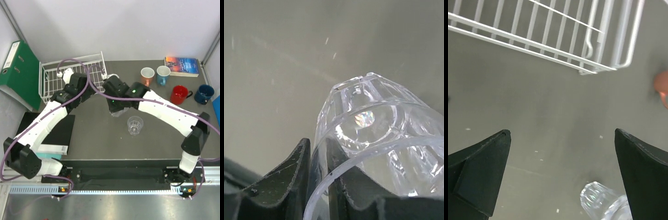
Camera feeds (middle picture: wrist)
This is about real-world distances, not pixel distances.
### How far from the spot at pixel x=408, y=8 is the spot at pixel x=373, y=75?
About 3.5 inches.

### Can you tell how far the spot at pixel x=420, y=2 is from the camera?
11.9 inches.

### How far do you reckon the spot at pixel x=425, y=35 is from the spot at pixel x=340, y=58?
Looks like 4.2 inches.

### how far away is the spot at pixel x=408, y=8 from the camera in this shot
12.0 inches.

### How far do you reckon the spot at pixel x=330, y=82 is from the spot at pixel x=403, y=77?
I'd say 3.7 inches.

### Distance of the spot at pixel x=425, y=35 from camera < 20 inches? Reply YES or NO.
YES

